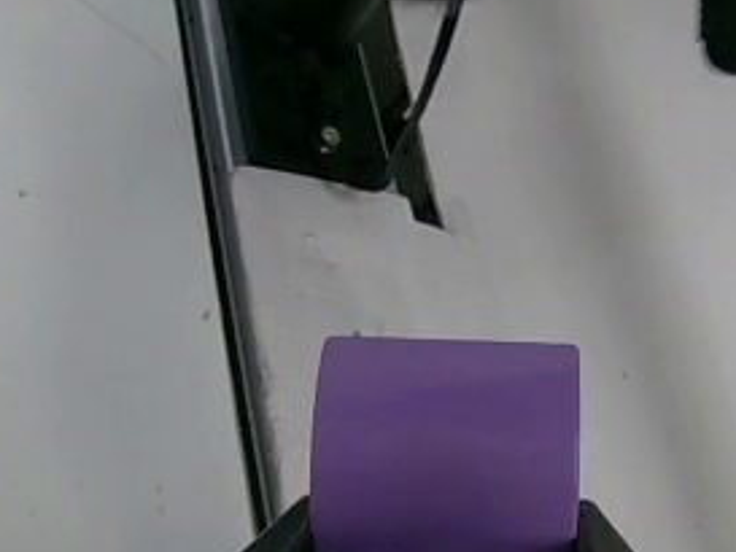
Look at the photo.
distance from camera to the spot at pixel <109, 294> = 424 millimeters
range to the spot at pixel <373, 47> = 574 millimeters
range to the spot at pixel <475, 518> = 119 millimeters
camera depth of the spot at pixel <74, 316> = 411 millimeters
